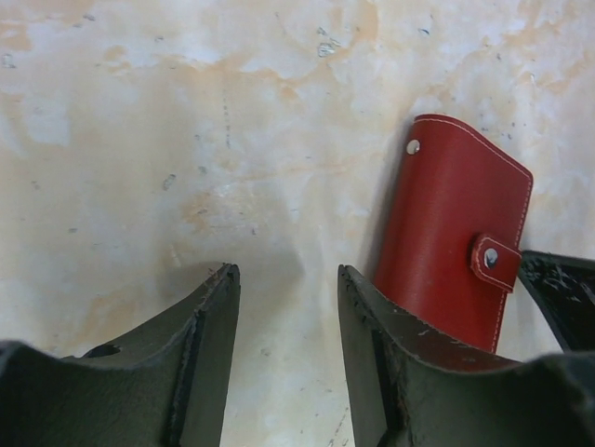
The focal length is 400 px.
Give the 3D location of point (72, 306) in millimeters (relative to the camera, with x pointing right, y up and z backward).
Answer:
(-74, -27, -129)

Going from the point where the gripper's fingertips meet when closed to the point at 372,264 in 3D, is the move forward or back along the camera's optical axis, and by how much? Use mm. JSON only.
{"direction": "forward", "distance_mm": 36}

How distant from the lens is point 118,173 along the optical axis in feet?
0.439

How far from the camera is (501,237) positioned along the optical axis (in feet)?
0.640

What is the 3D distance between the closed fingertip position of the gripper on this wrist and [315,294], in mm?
28

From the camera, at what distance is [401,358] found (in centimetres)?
6.9

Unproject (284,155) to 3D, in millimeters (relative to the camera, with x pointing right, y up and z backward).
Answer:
(-6, 28, -162)

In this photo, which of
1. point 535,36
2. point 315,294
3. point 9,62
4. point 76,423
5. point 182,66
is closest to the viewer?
point 76,423

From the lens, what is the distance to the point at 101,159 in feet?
0.431

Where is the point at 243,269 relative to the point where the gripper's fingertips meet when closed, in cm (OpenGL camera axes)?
(-1.7, 0.1, -0.7)

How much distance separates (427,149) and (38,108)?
14.8cm

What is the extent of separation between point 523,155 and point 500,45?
0.206 feet

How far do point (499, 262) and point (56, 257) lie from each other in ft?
0.603

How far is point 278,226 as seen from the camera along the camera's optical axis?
16.2 cm

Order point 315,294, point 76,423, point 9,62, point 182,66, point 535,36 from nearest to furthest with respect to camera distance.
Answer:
1. point 76,423
2. point 9,62
3. point 182,66
4. point 315,294
5. point 535,36

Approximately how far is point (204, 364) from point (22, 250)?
7.8cm

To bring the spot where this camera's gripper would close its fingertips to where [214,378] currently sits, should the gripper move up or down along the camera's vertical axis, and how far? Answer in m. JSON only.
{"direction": "down", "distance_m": 0.019}

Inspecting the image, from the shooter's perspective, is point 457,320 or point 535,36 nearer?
point 457,320

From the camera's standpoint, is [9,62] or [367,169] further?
[367,169]

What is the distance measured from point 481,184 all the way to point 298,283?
9.5 centimetres

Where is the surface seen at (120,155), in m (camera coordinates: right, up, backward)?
(-0.060, 0.023, -0.134)

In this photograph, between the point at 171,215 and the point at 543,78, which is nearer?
the point at 171,215

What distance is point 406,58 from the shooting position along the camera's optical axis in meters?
0.190

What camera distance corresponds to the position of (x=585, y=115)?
0.855ft

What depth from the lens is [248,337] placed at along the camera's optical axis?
0.158m

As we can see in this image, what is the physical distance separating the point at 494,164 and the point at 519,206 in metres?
0.029

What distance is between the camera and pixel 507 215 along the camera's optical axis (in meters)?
0.197
